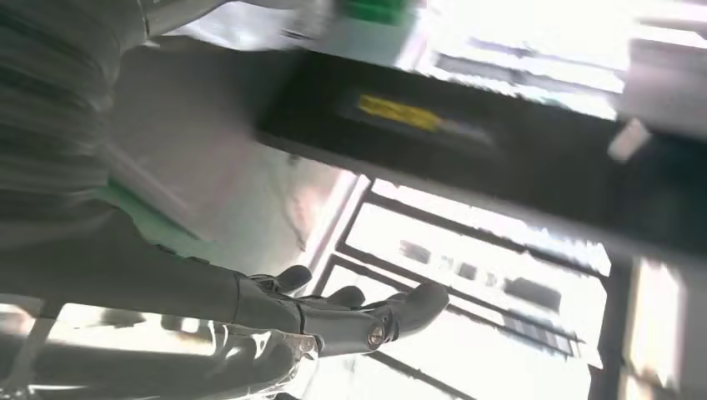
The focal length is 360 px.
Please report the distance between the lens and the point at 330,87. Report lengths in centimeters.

Measured from the camera, the point at 330,87 is 48.7 centimeters away.

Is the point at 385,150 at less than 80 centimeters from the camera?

Yep

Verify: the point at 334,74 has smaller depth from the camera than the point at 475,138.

Nope

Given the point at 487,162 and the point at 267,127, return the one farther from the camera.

Comparing the point at 267,127 and the point at 487,162, the more distant object is the point at 267,127.

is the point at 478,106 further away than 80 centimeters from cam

Nope

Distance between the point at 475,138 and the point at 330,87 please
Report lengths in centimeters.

The vector from the point at 475,138 to the point at 330,87 has a length of 20.4 centimeters.

